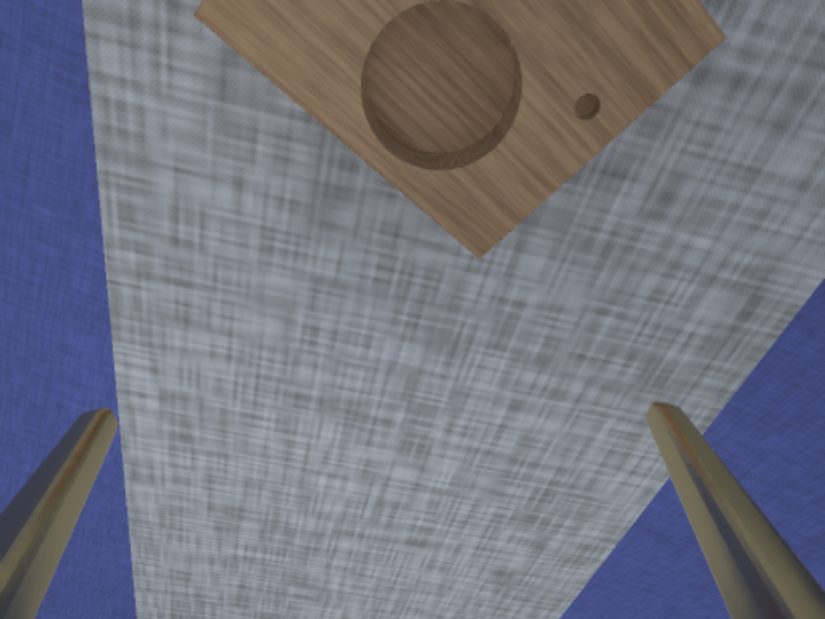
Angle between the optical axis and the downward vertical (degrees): 34 degrees
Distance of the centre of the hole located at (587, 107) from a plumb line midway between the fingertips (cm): 5.6 centimetres
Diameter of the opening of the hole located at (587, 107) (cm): 0.6 centimetres
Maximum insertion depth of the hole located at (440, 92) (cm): 1.5 centimetres
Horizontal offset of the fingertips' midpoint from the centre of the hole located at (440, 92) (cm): 3.7 centimetres
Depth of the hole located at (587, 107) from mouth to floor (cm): 0.4 centimetres
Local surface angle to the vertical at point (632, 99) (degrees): 90 degrees
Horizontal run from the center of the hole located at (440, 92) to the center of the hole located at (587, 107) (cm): 3.7 centimetres
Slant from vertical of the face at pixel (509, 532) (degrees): 90 degrees
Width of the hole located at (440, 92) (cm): 4.0 centimetres
